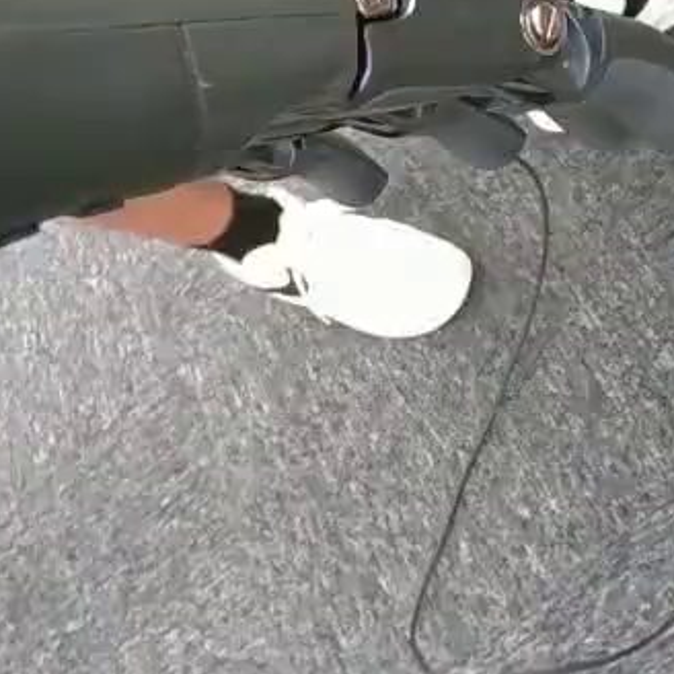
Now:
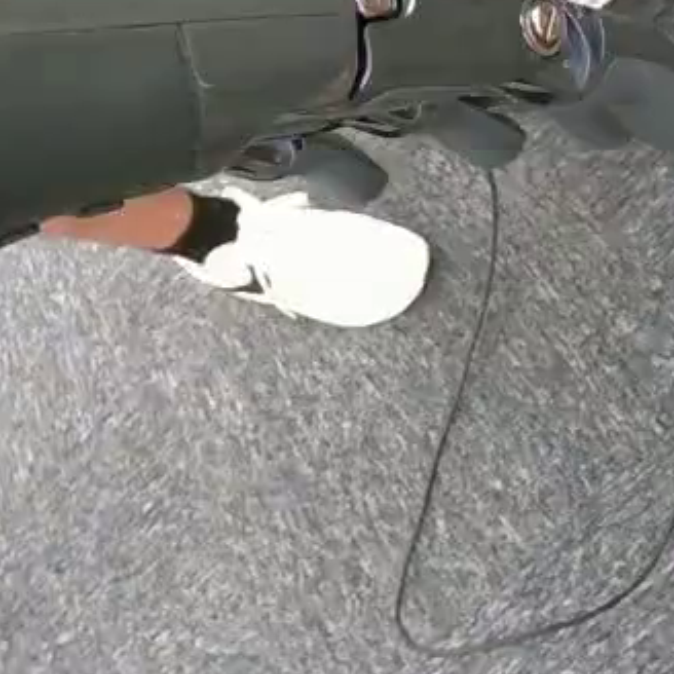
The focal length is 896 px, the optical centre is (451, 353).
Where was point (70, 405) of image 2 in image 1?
[96, 391]
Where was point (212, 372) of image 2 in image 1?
[240, 371]
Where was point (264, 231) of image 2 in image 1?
[305, 234]
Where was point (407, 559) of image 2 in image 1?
[427, 580]
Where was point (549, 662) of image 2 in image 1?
out of view
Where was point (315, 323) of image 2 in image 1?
[348, 330]
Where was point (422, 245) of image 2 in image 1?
[465, 261]
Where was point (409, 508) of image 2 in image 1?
[433, 528]
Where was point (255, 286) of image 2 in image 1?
[292, 289]
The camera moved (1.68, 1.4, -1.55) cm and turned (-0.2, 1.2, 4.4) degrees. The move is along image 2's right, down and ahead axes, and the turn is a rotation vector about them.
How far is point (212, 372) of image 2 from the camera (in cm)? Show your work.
Match in image 1: (240, 371)
Lens distortion: small
Without the rotation = (240, 371) rotated by (0.2, -1.2, -4.4) degrees = (222, 385)
Disparity in y = 385 - 372 = 13 px
Pixels from centre = 385 - 353 = 32 px
Depth = (focal length * move down - pixels from centre * move ahead) / disparity = (896 * 1.4 - 32 * (-1.55)) / 13 = (1254.4 - (-49.6)) / 13 = 1304 / 13 = 100.3 cm
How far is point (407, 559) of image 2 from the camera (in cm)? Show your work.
Match in image 1: (427, 580)
Lens distortion: small
Without the rotation = (427, 580) rotated by (0.2, -1.2, -4.4) degrees = (426, 579)
Disparity in y = 579 - 559 = 20 px
Pixels from centre = 579 - 353 = 226 px
Depth = (focal length * move down - pixels from centre * move ahead) / disparity = (896 * 1.4 - 226 * (-1.55)) / 20 = (1254.4 - (-350.3)) / 20 = 1604.7 / 20 = 80.2 cm
